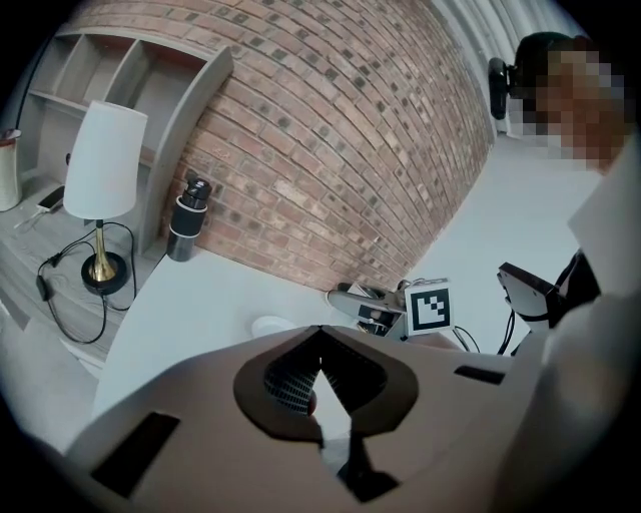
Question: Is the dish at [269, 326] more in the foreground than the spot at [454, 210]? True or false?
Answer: true

